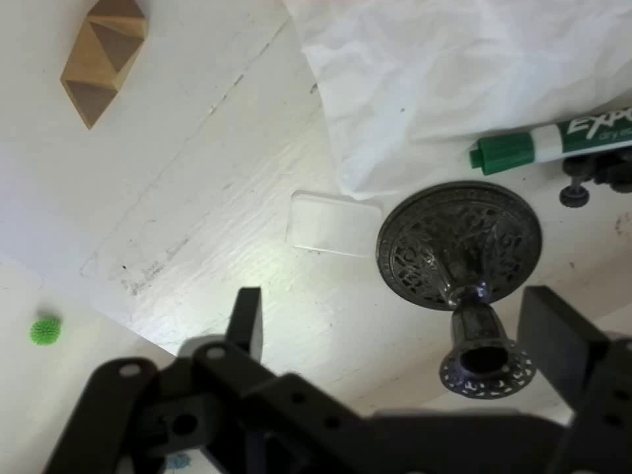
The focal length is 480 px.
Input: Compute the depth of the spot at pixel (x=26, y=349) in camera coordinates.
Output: 76.6 cm.
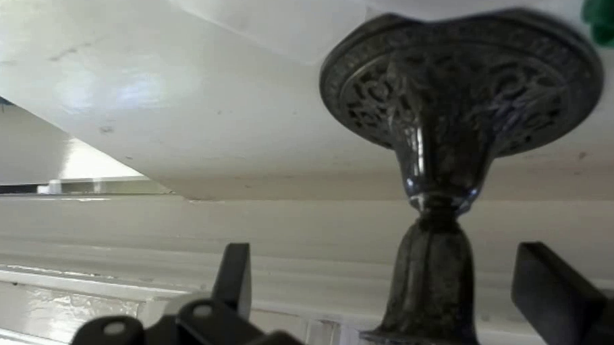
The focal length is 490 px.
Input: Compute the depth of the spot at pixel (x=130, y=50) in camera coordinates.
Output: 19.2 cm.
